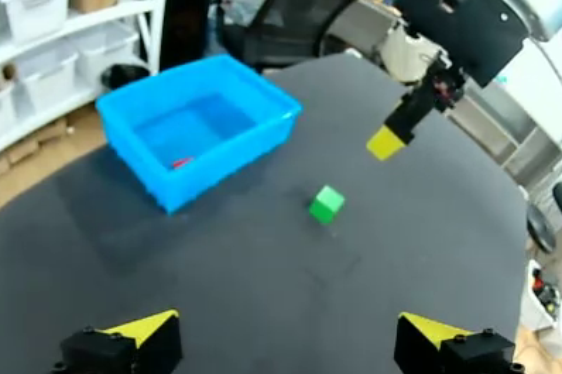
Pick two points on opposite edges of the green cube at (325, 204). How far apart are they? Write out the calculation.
Actual size ≈ 4.3 cm
Edges: (316, 218), (336, 191)
Apparent size = √((336 − 316)² + (218 − 191)²) = 34 px
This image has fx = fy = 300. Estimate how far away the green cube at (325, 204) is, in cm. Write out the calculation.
Depth = focal length × actual size ÷ apparent size = 300 × 4.3 ÷ 34 = 37.9 cm
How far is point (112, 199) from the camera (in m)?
0.307
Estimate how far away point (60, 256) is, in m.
0.246
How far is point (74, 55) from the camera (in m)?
0.964
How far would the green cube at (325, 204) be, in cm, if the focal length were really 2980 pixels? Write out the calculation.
Depth = focal length × actual size ÷ apparent size = 2980 × 4.3 ÷ 34 = 376.9 cm
